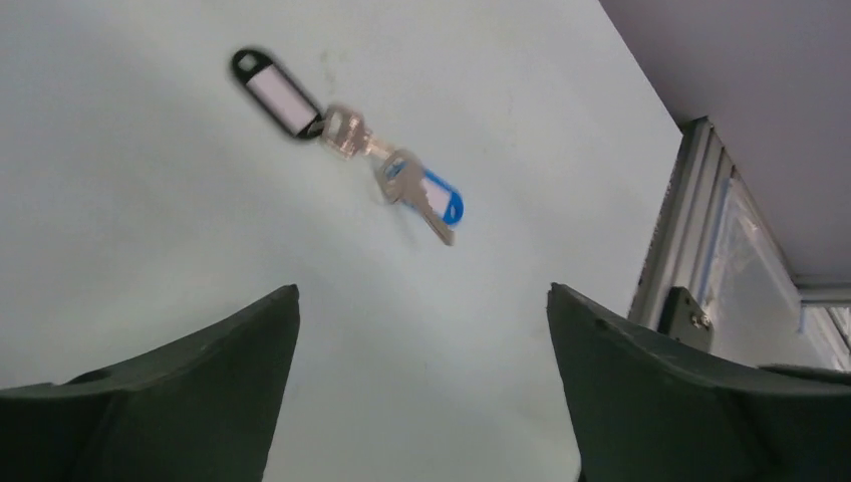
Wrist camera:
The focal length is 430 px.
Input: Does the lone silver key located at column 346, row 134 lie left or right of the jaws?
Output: left
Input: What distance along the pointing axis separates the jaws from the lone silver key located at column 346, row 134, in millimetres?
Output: 93 mm
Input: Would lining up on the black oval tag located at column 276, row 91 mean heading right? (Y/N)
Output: N
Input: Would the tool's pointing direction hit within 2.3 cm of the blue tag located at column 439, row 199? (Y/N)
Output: N
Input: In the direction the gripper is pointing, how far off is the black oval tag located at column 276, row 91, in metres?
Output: 0.091 m
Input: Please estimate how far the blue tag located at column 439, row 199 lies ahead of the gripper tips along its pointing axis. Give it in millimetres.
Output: 88 mm
